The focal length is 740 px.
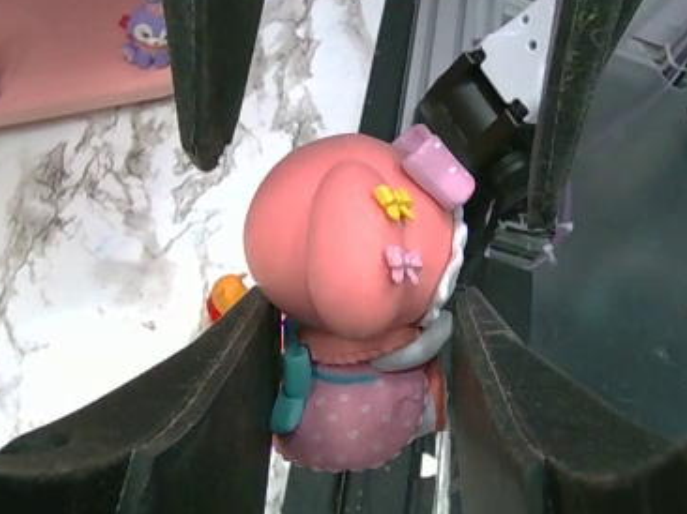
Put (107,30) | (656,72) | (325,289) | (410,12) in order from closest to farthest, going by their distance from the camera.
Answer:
(325,289)
(107,30)
(410,12)
(656,72)

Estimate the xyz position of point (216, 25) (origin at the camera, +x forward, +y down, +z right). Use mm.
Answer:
(127, -40, -22)

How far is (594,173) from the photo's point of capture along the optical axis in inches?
26.24

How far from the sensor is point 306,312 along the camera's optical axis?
0.12 metres

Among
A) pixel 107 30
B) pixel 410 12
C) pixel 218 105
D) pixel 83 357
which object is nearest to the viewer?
pixel 218 105

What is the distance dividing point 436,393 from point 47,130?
0.47 metres

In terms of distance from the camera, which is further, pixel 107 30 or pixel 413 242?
pixel 107 30

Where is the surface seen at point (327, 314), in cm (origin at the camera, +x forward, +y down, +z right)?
(11.3, 0.9, -0.2)

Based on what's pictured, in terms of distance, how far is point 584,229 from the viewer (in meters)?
0.63

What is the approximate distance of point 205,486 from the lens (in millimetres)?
86

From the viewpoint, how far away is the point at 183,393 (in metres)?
0.09

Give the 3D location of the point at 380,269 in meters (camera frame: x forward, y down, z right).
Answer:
(0.111, 0.002, 0.006)

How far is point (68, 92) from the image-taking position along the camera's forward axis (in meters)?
0.52

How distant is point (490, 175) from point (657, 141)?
32.2 cm

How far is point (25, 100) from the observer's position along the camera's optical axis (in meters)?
0.51

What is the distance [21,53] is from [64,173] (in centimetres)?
9.2

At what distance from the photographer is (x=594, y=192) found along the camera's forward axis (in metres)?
0.66

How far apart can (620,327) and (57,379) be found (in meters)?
0.42

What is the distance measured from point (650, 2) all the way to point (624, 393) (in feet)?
0.99

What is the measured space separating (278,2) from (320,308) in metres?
0.60

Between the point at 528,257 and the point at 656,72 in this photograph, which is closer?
the point at 528,257

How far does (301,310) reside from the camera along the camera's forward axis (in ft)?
0.40

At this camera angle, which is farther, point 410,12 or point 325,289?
point 410,12
